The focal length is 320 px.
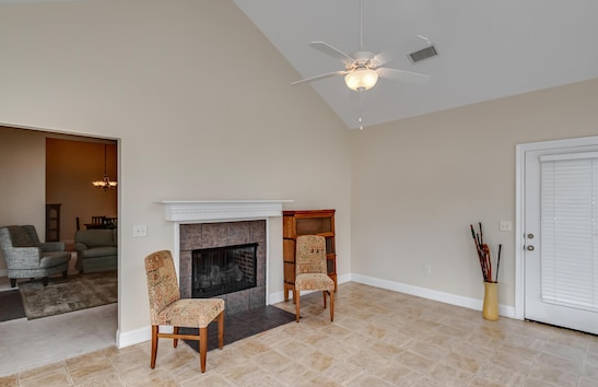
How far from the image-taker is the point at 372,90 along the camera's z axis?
4.86 meters

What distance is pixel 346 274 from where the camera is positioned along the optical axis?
19.0 ft

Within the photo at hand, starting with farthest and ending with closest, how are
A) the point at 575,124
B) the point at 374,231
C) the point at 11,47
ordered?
1. the point at 374,231
2. the point at 575,124
3. the point at 11,47

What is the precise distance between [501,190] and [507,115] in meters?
0.96

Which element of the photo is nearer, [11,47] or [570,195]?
[11,47]

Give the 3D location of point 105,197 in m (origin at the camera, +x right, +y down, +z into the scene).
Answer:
(-5.92, 0.13, 9.72)

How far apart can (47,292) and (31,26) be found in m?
4.09

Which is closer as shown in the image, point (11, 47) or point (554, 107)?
point (11, 47)

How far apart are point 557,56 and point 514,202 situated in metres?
1.68

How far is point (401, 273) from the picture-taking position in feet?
16.8

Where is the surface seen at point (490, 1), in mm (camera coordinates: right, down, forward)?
(1863, -1861, 3169)

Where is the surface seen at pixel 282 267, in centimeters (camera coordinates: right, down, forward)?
(-25, 113, 479)

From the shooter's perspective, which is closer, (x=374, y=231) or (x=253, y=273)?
(x=253, y=273)

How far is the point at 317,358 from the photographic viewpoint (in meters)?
2.99

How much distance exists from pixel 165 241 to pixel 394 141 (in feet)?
12.4

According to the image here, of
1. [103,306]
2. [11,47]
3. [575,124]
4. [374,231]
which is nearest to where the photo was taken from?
[11,47]

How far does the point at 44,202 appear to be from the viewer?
259 inches

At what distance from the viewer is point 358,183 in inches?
229

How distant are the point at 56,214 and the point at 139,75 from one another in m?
6.88

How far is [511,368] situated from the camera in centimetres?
278

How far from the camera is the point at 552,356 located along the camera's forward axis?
299 centimetres

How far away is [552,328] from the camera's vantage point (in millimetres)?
3662

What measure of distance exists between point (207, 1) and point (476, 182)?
4174 millimetres
